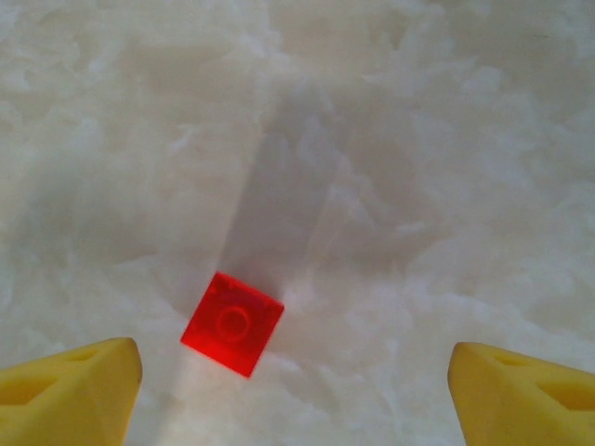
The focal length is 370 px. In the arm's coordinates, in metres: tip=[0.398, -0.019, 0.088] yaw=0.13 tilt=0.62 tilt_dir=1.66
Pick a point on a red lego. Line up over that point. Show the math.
Red lego: pixel (232, 324)
Going straight down, the gripper lands at: (287, 327)
Offset right in the picture ≈ -0.023 m
Offset up in the picture ≈ 0.003 m
Picture right, in the arm's axes = (cos(yaw), sin(yaw)) = (cos(0.13), sin(0.13)) = (0.992, 0.130)
Picture up, in the arm's axes = (-sin(yaw), cos(yaw)) = (-0.130, 0.992)
Move = offset right × picture right + offset up × picture up = -0.023 × (0.992, 0.130) + 0.003 × (-0.130, 0.992) = (-0.023, 0.000) m
New position = tip + move = (0.398, -0.019) + (-0.023, 0.000) = (0.375, -0.019) m
Length of the move = √((-0.023)² + 0.000²) = 0.023 m
Lined up before moving (within 0.02 m)? 0.023 ≥ 0.02, so no
